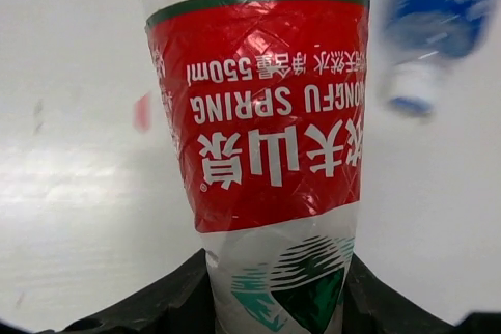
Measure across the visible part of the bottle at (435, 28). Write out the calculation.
True size ≈ 5.7 cm
Endpoints: (388, 17), (480, 39)
Size in pixels = √((480 - 388)² + (39 - 17)²) = 95 px
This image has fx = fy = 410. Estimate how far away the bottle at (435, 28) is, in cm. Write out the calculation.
Distance from the camera = focal length × true size / size in pixels = 410 × 5.7 / 95 = 24.6 cm
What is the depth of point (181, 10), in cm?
8.7
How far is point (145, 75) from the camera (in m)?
0.23
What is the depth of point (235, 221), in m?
0.10
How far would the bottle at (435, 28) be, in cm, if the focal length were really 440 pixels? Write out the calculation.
Distance from the camera = focal length × true size / size in pixels = 440 × 5.7 / 95 = 26.4 cm
